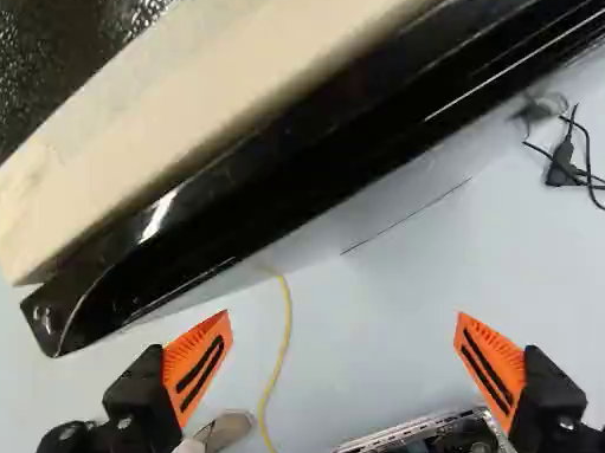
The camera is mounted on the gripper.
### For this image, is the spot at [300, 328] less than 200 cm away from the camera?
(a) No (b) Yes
b

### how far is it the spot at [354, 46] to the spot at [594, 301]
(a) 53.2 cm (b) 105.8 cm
b

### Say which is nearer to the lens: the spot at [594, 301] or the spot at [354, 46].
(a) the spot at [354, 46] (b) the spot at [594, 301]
a

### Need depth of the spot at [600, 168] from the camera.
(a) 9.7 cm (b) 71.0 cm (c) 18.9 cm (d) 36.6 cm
b

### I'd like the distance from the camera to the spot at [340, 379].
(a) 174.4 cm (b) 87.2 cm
b

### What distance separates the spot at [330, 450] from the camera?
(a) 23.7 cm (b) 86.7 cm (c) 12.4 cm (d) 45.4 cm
b

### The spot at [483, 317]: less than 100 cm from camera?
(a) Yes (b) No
a

